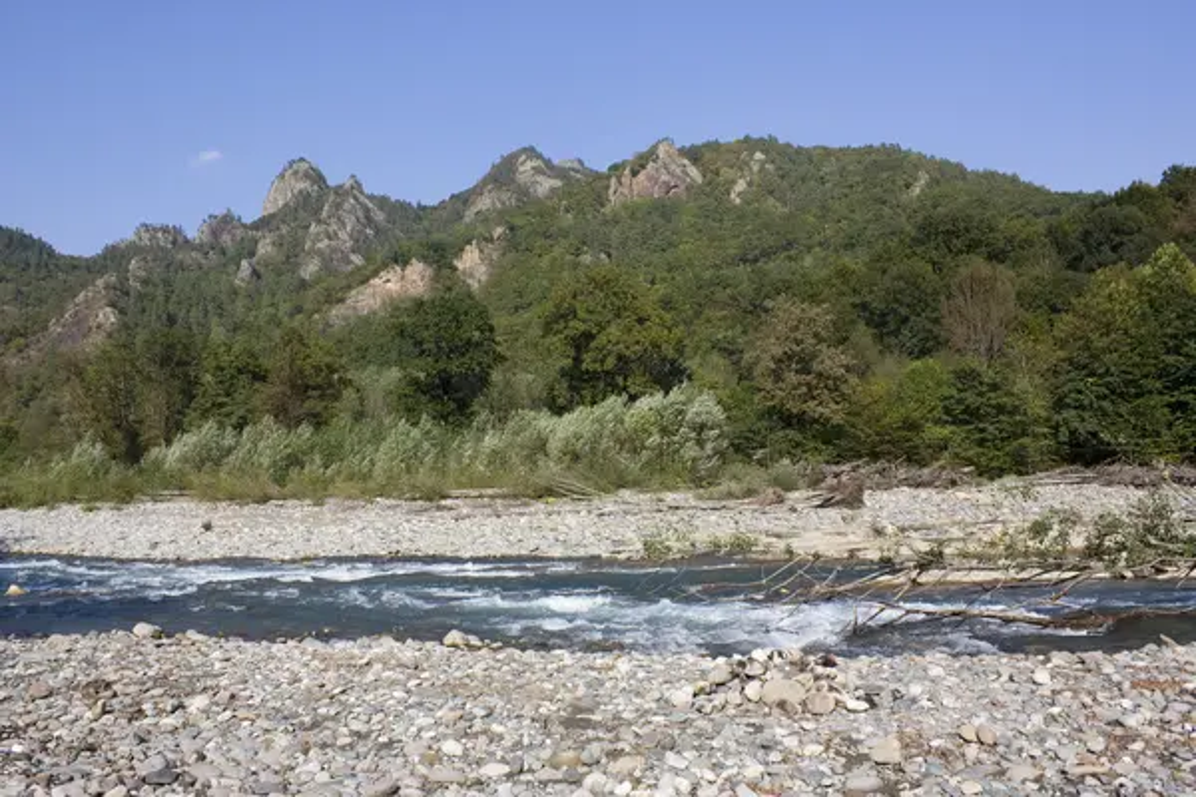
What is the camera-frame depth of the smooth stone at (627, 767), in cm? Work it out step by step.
Edge pixels: (607, 769), (643, 764)
Actual span across the view ≈ 29.8 cm
Span in the image = sqrt((643 - 607)^2 + (769 - 764)^2) = 36 px
Focal length ≈ 950 px
Distance = focal length * actual span / span in the image = 950 * 29.8 / 36 = 786.4 cm
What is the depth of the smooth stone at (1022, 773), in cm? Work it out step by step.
Edge pixels: (1006, 772), (1042, 772)
Actual span across the view ≈ 28.3 cm
Span in the image = 1042 - 1006 = 36 px
Distance = focal length * actual span / span in the image = 950 * 28.3 / 36 = 746.8 cm
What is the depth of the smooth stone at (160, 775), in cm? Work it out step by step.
Edge pixels: (143, 782), (178, 771)
Actual span across the view ≈ 30.1 cm
Span in the image = sqrt((178 - 143)^2 + (782 - 771)^2) = 37 px
Distance = focal length * actual span / span in the image = 950 * 30.1 / 37 = 772.8 cm
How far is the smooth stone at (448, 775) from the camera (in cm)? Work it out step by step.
Edge pixels: (424, 773), (467, 777)
Actual span across the view ≈ 34.8 cm
Span in the image = sqrt((467 - 424)^2 + (777 - 773)^2) = 43 px
Distance = focal length * actual span / span in the image = 950 * 34.8 / 43 = 768.8 cm
